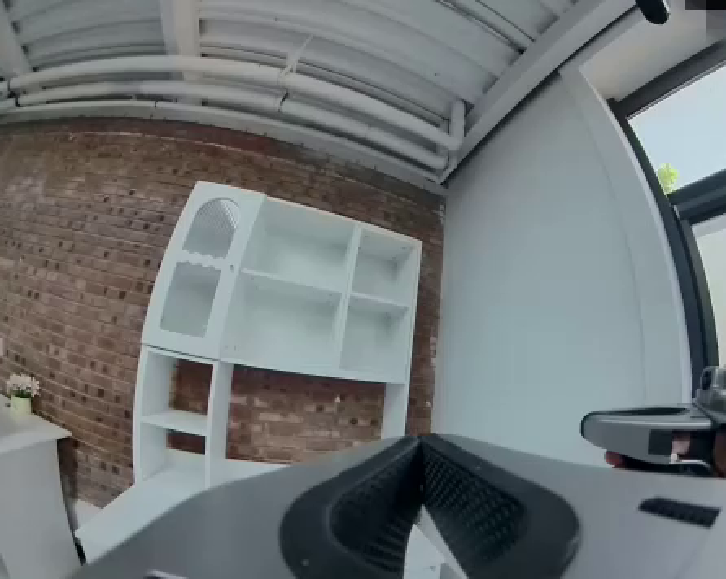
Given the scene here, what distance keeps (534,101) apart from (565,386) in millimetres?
1432

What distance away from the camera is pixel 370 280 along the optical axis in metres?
1.283

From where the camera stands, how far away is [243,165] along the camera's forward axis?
1387 mm

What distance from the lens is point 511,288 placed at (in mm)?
917

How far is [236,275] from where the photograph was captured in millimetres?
889

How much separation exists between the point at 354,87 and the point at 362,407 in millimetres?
1916

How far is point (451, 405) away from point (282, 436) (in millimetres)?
845

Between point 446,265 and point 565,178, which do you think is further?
point 446,265

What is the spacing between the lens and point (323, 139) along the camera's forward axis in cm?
140.8

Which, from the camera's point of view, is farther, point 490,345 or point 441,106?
point 441,106

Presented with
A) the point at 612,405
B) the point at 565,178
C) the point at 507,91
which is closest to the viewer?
the point at 612,405

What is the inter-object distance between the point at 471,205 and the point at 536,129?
560 mm

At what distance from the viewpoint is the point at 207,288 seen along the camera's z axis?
864 mm

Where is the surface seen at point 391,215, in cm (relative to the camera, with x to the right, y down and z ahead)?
(17.1, -47.2, 153.2)

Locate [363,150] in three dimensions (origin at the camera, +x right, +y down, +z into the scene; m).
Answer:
(-0.019, -0.860, 1.443)

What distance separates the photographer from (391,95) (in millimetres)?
1397

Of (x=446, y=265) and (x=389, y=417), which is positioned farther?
(x=446, y=265)

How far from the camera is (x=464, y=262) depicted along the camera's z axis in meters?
1.291

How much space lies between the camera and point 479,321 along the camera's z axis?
1067mm

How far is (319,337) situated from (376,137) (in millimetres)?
1129

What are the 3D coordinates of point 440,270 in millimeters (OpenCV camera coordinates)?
(487, -125, 1510)

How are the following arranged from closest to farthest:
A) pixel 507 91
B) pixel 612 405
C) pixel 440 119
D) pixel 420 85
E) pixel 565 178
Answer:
pixel 612 405, pixel 565 178, pixel 507 91, pixel 420 85, pixel 440 119

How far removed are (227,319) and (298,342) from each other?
354 millimetres
